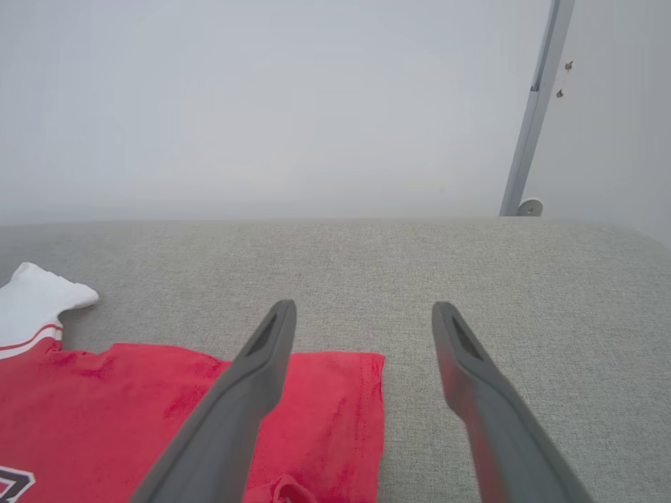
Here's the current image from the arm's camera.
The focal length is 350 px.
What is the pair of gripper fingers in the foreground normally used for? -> Grasping and holding objects
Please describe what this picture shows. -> The picture shows a red garment with a white section lying on a grey surface, with two dark gripper fingers in the foreground and a pale wall and a grey metal post behind.
How much farther off is the slim metal post located at (537, 111) than the point at (212, 317), in centimeters? Round it. Answer in a sentence. -> Measured from the camera, the slim metal post located at (537, 111) sits behind the point at (212, 317) by 19 centimetres.
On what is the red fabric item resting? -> A grey textured surface
Who's closer to the camera, the point at (101, 208) or the point at (143, 114)? Answer in a sentence. -> Between the point at (101, 208) and the point at (143, 114), the one more in the foreground is the point at (143, 114).
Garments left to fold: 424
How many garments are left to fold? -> 424 garments
